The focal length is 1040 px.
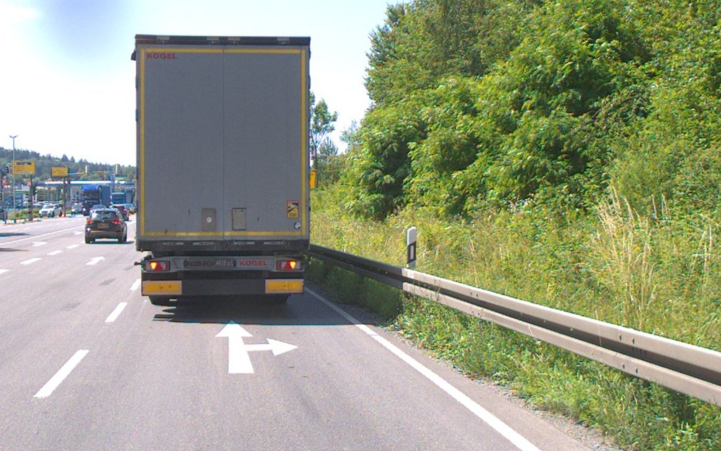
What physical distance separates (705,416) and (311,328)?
8.61 meters

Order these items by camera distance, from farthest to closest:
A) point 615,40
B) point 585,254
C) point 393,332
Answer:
point 615,40
point 585,254
point 393,332

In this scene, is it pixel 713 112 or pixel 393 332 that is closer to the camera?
pixel 393 332

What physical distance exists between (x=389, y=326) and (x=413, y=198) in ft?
60.2

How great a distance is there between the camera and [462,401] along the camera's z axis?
864 centimetres

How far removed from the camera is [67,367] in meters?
10.3

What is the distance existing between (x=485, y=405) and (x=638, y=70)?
15.6m

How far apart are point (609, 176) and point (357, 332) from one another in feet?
30.4

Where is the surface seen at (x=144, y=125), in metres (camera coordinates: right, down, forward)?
(-3.11, -1.37, 14.76)

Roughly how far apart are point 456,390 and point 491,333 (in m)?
1.23

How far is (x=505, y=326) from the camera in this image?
1059 cm

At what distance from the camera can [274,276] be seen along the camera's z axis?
1564 cm

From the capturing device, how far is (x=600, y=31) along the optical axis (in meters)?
23.5

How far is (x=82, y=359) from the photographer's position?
10.8m

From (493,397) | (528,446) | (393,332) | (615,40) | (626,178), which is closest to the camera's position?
(528,446)

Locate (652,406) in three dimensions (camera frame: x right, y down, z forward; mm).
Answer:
(1854, 1098, 6836)

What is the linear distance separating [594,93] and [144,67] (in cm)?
1135

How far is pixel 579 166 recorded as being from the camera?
22.8 metres

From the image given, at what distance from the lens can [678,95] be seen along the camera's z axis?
18827 mm

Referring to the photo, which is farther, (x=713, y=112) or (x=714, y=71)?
(x=714, y=71)

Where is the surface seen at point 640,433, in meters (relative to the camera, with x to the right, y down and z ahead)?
(1.83, 1.30, 7.01)

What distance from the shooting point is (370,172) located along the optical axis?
123 feet
